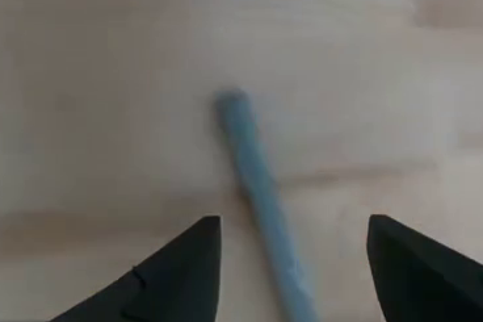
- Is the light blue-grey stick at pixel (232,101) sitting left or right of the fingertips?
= left
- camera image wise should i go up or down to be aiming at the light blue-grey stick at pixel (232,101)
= up
